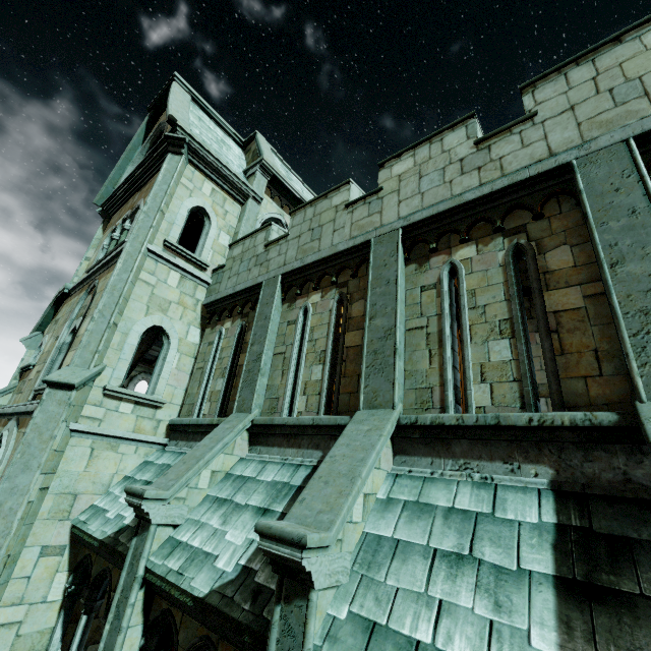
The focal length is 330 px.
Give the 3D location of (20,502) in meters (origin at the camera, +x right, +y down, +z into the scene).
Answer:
(-5.62, 3.28, 6.01)

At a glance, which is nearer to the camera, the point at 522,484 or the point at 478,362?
the point at 522,484

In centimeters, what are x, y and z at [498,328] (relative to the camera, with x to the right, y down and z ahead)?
(239, 3, 448)

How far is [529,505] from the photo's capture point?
326cm

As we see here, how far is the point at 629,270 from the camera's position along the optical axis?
11.8ft

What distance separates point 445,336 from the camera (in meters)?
4.87

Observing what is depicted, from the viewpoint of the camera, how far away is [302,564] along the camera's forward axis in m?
2.88

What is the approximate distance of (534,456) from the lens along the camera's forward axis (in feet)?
11.9

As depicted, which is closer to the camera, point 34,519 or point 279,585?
point 279,585

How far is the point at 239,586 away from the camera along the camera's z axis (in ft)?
12.4

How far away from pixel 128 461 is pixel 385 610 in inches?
285

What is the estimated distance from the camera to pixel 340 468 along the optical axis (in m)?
3.97

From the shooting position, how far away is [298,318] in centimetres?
719

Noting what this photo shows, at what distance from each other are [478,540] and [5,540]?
25.5 ft

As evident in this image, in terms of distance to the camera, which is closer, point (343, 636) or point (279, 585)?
point (343, 636)

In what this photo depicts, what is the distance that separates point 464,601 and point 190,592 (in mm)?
3212

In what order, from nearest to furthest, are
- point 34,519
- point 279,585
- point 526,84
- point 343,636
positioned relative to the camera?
point 343,636 → point 279,585 → point 526,84 → point 34,519

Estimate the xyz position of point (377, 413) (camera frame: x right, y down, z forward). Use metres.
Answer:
(0.76, 1.28, 4.75)

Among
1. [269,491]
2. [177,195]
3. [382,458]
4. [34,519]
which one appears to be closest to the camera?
[382,458]

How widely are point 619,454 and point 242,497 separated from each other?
4.90m

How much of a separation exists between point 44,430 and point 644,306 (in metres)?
9.77

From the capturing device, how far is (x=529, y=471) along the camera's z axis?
3.61 metres

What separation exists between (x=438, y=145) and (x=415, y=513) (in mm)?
6353
